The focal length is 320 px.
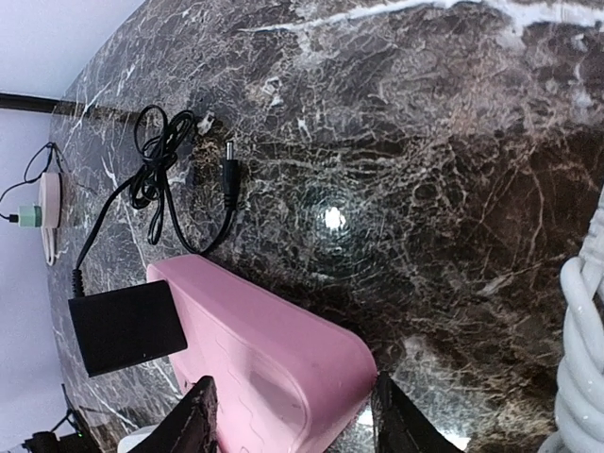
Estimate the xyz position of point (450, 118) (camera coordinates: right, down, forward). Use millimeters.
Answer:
(55, -38, 99)

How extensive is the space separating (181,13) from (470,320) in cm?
27.4

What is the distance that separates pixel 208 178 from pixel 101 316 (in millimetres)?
99

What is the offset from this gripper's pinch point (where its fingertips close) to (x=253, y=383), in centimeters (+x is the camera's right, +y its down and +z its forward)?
(-1.3, -0.2, 0.1)

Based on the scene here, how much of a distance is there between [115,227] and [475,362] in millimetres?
298

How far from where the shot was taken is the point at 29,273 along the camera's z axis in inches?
22.93

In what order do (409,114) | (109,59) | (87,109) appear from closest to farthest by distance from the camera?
(409,114), (109,59), (87,109)

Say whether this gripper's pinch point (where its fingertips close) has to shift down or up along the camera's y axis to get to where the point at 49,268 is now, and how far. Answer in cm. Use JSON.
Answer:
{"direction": "down", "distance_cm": 3.8}

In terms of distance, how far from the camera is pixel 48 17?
0.283 m

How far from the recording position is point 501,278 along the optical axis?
9.0 cm

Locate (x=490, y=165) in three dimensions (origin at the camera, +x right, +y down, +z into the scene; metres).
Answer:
(0.065, -0.020, 0.092)

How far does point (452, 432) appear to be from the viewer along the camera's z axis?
9.7 centimetres

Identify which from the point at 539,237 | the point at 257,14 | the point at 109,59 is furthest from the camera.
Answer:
the point at 109,59

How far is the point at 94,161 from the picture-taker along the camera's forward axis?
322 mm

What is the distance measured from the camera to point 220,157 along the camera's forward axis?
174mm

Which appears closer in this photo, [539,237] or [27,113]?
[539,237]

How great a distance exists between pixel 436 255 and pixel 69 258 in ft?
1.659

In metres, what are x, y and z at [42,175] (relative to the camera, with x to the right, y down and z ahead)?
(-0.446, -0.093, 0.452)

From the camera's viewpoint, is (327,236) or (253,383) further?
(327,236)

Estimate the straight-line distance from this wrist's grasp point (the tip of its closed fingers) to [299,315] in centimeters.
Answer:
2.7

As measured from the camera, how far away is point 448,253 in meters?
0.102

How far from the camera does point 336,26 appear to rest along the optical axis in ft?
0.411

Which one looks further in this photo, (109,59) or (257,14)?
(109,59)

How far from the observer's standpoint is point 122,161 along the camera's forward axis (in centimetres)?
26.5

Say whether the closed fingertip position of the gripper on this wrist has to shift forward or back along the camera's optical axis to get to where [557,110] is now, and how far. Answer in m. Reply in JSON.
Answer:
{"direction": "back", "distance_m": 0.018}

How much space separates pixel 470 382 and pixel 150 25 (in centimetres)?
34.7

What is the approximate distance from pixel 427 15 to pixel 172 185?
17.9 cm
